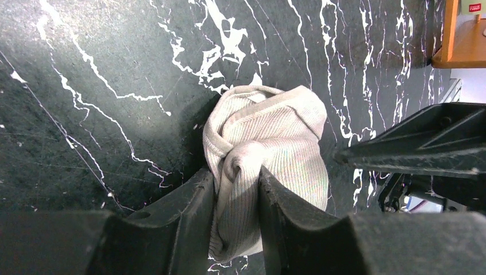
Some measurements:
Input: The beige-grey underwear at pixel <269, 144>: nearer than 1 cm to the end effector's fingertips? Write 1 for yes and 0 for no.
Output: 0
